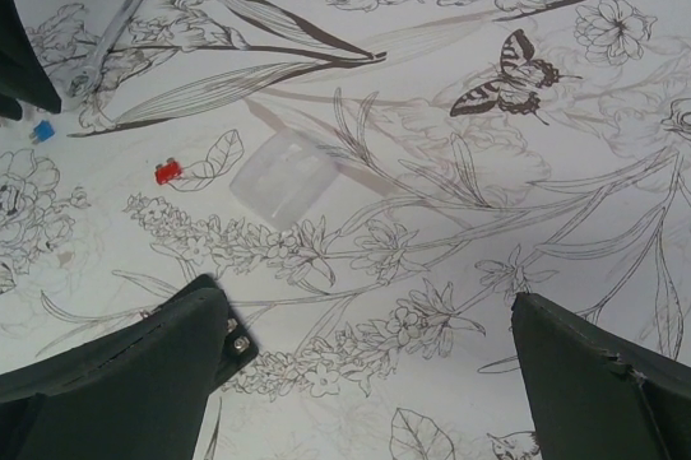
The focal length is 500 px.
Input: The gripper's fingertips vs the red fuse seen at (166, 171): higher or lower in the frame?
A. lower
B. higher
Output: A
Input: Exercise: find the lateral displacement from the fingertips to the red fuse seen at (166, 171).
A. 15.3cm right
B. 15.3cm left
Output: B
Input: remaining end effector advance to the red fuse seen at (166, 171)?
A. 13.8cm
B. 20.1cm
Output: B
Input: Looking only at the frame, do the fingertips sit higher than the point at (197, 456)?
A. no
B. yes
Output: B
